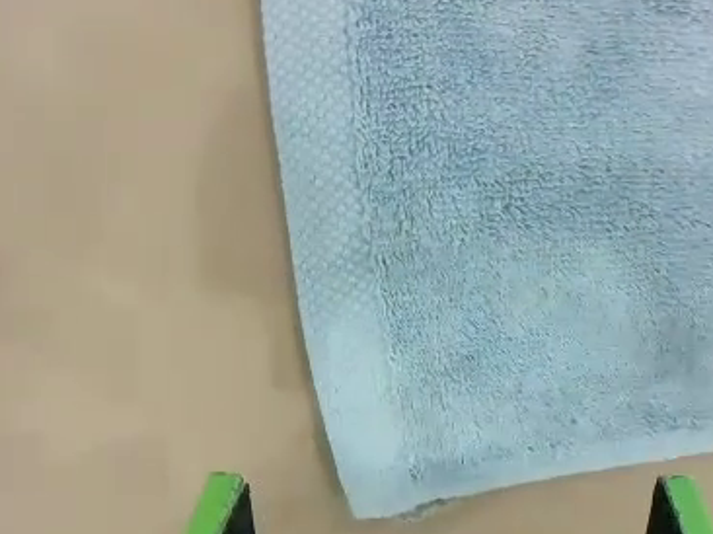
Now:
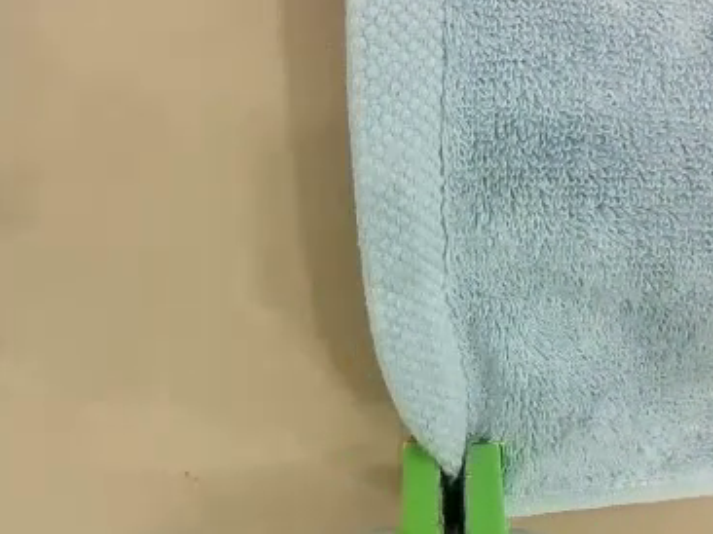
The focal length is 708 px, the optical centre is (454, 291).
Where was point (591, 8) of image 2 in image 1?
[483, 37]
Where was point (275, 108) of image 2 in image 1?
[223, 142]
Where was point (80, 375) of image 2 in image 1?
[71, 384]
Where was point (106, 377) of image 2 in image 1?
[93, 384]
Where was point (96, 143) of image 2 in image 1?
[76, 180]
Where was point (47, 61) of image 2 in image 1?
[32, 113]
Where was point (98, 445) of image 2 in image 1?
[88, 447]
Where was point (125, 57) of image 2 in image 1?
[97, 107]
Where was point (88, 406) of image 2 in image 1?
[78, 412]
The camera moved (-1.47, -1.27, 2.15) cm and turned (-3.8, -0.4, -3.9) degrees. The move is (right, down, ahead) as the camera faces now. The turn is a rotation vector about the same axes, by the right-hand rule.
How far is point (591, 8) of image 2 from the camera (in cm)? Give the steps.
In image 1: (483, 37)
Lens distortion: too large to triangulate
Estimated depth ~ 12.8 cm
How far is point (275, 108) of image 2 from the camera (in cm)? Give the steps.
In image 1: (223, 142)
Lens distortion: too large to triangulate
Estimated depth ~ 13.1 cm
